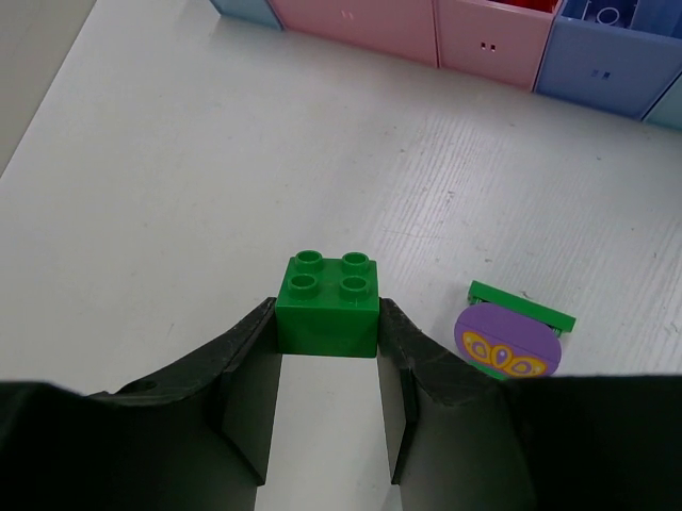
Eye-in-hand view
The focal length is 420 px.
If a marble started at the pink bin at (491, 39) and rolled straight toward the left edge of the photo, would it cross the photo's centre line? -> yes
In photo terms, if a rope tied to the pink bin at (491, 39) is pulled leftwards, does the pink bin at (491, 39) move toward the centre or away from the centre? -> toward the centre
